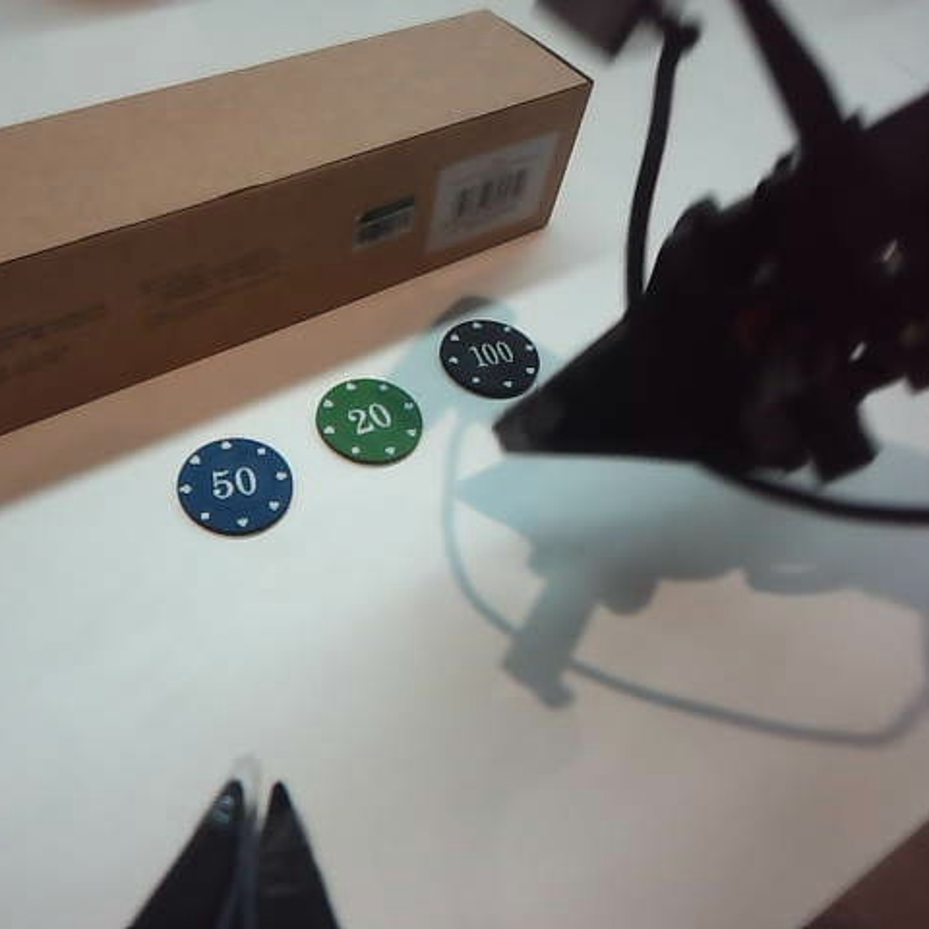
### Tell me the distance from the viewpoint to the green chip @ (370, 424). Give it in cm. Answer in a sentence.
The camera is separated from the green chip @ (370, 424) by 31.3 centimetres.

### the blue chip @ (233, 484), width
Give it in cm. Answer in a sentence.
The true width of the blue chip @ (233, 484) is 3.8 centimetres.

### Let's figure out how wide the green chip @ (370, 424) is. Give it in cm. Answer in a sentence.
Edge to edge, the green chip @ (370, 424) spans 3.8 centimetres.

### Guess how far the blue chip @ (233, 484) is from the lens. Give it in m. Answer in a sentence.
The z-distance from the camera to the blue chip @ (233, 484) is 0.292 metres.

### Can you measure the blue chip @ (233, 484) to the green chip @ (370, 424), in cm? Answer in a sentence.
The real-world distance between the blue chip @ (233, 484) and the green chip @ (370, 424) is approximately 5.5 centimetres.

